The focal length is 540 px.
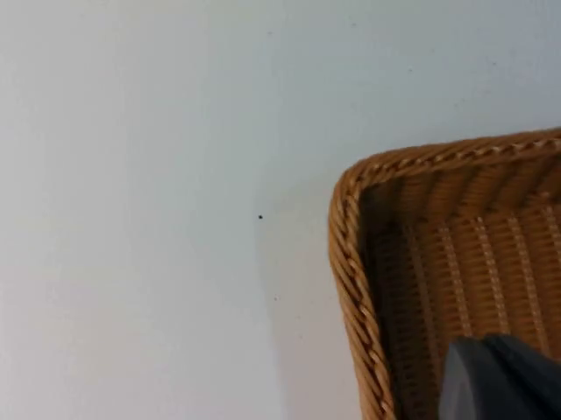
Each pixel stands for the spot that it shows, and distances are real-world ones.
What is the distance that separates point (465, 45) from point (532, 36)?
6.0 centimetres

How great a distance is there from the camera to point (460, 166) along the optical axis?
308 mm

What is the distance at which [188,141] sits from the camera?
1.127 feet

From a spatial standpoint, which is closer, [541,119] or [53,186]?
[53,186]

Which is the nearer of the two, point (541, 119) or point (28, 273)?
point (28, 273)

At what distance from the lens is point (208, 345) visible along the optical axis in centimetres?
32.2

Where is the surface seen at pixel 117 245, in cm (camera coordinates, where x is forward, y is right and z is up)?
(32.3, -9.9, -1.5)

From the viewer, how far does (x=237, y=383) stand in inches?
12.66

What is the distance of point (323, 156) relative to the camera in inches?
14.18

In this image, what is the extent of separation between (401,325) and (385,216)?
0.067 meters

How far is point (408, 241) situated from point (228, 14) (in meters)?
0.194

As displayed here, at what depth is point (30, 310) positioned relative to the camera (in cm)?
30.6

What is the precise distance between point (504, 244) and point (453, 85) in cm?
12.4

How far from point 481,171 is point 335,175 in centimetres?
9.2

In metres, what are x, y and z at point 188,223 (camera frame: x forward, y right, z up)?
(0.334, -0.059, -0.002)

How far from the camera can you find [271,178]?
1.149 ft

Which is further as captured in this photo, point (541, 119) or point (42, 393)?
point (541, 119)

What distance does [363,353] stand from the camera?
0.281m

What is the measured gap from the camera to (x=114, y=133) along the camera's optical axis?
1.098 ft

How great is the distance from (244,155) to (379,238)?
101 mm

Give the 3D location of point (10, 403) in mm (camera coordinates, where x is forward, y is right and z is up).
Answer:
(296, -149, -101)
